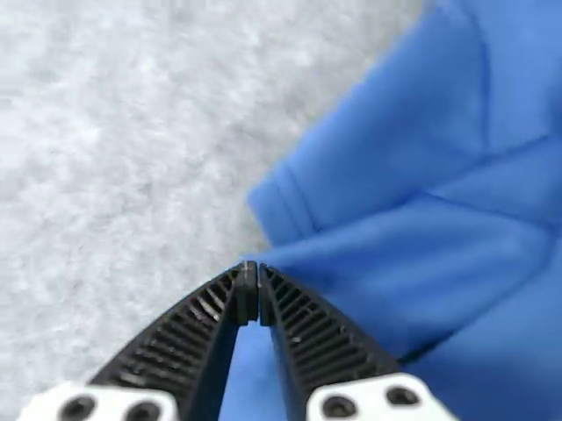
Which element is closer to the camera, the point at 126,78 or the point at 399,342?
the point at 399,342

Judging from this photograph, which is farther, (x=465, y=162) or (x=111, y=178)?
(x=111, y=178)

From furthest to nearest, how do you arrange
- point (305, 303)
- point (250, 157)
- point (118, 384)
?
point (250, 157) > point (305, 303) > point (118, 384)

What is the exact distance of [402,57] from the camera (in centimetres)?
12.2

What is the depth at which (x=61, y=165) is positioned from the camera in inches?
6.58

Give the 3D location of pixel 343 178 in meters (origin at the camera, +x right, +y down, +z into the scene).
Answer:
(0.022, -0.009, 0.124)

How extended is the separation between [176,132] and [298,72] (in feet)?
0.18

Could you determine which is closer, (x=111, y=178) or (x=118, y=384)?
(x=118, y=384)

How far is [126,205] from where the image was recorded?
16.2 cm

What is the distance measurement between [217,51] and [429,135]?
0.296 ft

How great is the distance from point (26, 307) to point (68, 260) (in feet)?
0.09

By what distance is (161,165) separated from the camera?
0.16 metres

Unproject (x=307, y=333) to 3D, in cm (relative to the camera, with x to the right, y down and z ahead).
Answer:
(0.8, 3.0, 9.5)

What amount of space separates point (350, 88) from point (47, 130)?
0.13 metres

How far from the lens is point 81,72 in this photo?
0.17 metres

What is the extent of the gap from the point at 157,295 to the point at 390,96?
11.2 centimetres

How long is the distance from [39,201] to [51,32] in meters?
0.07

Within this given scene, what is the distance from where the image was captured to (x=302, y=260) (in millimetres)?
127

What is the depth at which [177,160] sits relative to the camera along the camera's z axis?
0.528 ft

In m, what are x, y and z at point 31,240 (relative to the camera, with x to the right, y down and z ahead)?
(-0.100, 0.014, 0.166)

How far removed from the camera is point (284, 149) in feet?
0.51

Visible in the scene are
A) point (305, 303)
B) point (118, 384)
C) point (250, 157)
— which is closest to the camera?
point (118, 384)

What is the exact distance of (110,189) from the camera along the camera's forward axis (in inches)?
6.44
